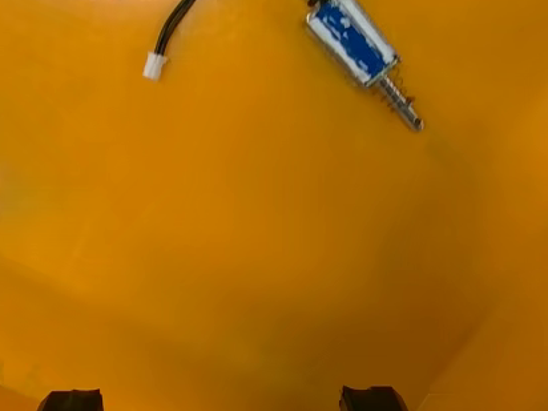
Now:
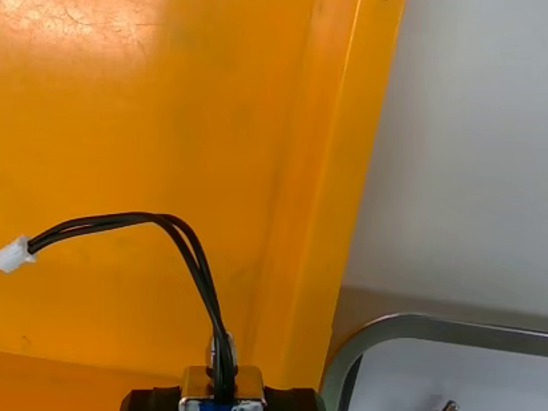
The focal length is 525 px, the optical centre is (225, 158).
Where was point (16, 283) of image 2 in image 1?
[126, 356]
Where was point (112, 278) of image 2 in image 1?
[240, 381]
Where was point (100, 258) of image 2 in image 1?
[234, 357]
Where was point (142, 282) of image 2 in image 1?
[273, 395]
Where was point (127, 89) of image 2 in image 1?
[342, 186]
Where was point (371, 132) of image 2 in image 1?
out of view
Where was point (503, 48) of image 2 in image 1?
out of view
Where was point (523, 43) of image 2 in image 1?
out of view
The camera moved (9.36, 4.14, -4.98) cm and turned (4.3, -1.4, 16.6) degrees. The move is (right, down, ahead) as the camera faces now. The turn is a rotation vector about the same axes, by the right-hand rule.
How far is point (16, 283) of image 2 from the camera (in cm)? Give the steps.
Same point in image 1: (126, 356)
Lens distortion: small
Without the rotation = (126, 356) rotated by (-4.3, 1.4, -16.6) degrees = (204, 420)
Shift in x = 204 - 16 = 188 px
Pixels from centre = 204 - 225 = -21 px
Depth = (focal length * move right - pixels from centre * move ahead) / shift = (525 * 9.36 - (-21) * (-4.98)) / 188 = (4914 - 104.58) / 188 = 4809.42 / 188 = 25.6 cm
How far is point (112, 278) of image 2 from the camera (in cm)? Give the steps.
Same point in image 1: (240, 381)
Lens distortion: small
Without the rotation = (240, 381) rotated by (-4.3, 1.4, -16.6) degrees = (325, 413)
Shift in x = 325 - 112 = 213 px
Pixels from centre = 325 - 225 = 100 px
Depth = (focal length * move right - pixels from centre * move ahead) / shift = (525 * 9.36 - 100 * (-4.98)) / 213 = (4914 - (-498)) / 213 = 5412 / 213 = 25.4 cm
